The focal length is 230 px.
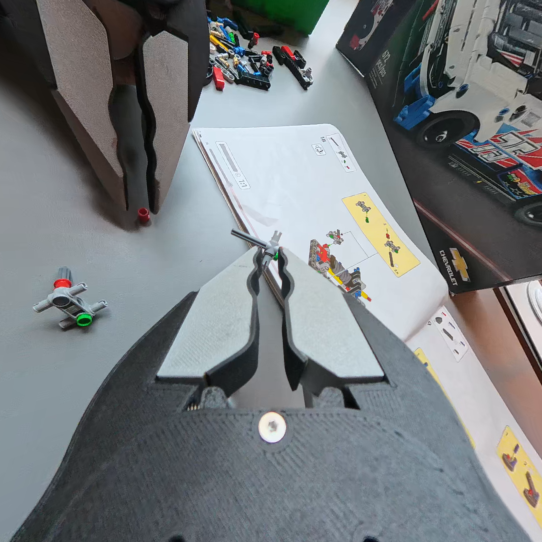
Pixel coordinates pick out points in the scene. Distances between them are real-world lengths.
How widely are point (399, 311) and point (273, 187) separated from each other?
6.78 inches

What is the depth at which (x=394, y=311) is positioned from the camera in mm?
220

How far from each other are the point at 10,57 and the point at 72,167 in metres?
0.100

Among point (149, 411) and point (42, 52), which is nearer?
point (149, 411)

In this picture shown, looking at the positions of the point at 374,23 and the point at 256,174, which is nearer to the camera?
the point at 256,174

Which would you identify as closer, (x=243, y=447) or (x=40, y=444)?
(x=243, y=447)

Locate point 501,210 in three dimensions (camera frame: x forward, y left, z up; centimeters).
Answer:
(24.0, -24.3, 6.4)

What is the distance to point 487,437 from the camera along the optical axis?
0.738ft

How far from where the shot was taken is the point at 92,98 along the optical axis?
118 mm

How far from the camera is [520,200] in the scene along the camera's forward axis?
8.93 inches

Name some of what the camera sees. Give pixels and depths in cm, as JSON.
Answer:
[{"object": "open instruction booklet", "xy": [308, 187], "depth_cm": 24.4}, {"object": "green bin", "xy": [281, 11], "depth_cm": 32.0}, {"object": "small grey connector assembly", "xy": [271, 246], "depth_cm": 14.3}]

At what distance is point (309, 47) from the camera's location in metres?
0.348

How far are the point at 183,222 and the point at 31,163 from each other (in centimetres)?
10.1

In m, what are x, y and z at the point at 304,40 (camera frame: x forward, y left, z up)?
(0.349, -0.052, 0.354)

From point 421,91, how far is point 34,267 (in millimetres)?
452

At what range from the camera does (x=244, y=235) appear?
14.3cm

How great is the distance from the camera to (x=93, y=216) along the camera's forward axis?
0.156 metres

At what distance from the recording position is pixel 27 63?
17.2 cm
